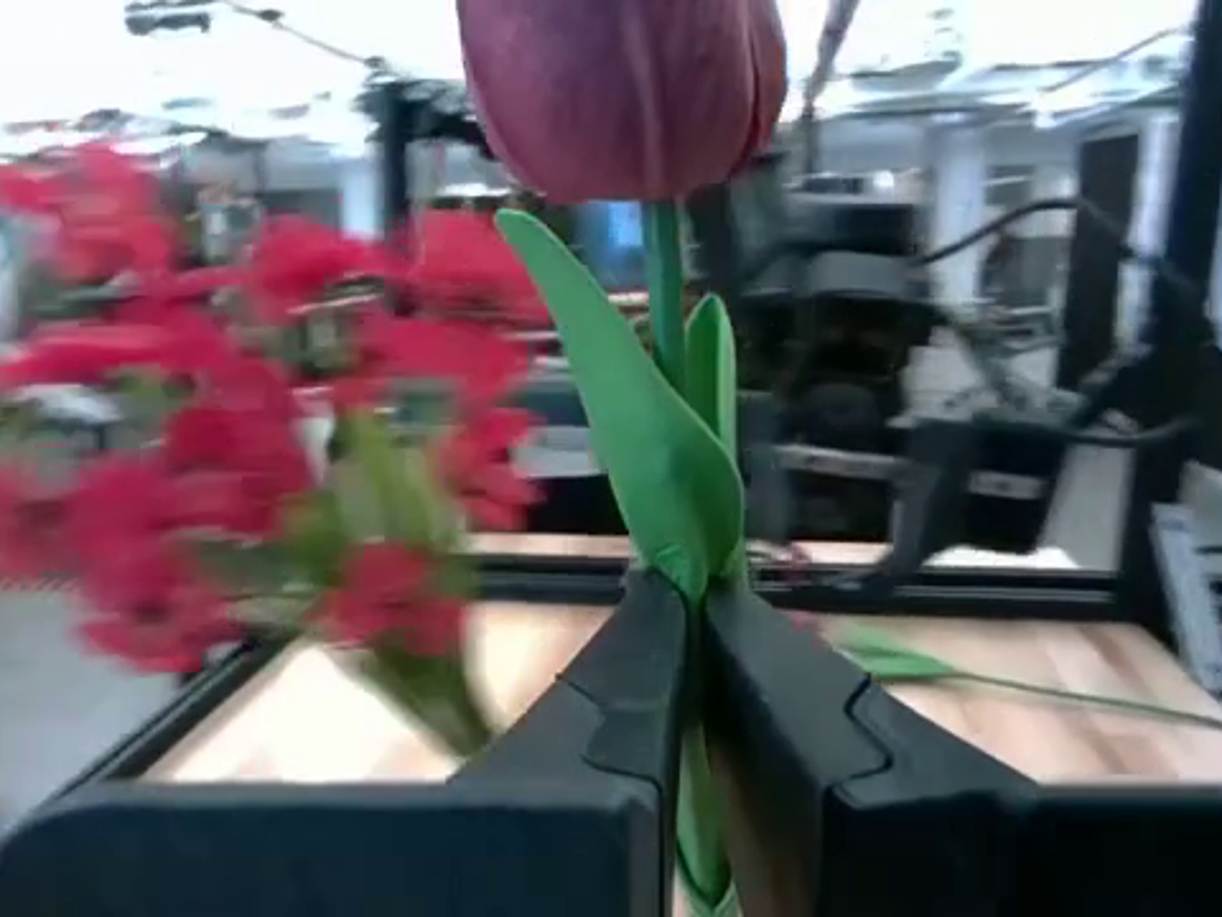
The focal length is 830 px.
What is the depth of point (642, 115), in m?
0.092
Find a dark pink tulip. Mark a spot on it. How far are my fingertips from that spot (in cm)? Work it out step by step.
Where the fingertips would meet: at (692, 609), depth: about 11.0 cm
Dark pink tulip: at (622, 90), depth: about 9.1 cm
Forward = object depth - fingertip depth = 9.1 - 11.0 = -1.9 cm
Right of the fingertips: about -0.9 cm
Down from the fingertips: about -6.1 cm
Straight-line distance = sqrt(forward^2 + right^2 + down^2) = sqrt((-1.9)^2 + (-0.9)^2 + (-6.1)^2) = 6.5 cm
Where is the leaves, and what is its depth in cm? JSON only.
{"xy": [647, 434], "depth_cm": 10.4}
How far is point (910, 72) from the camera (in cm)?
474.2
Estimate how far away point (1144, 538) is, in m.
0.671
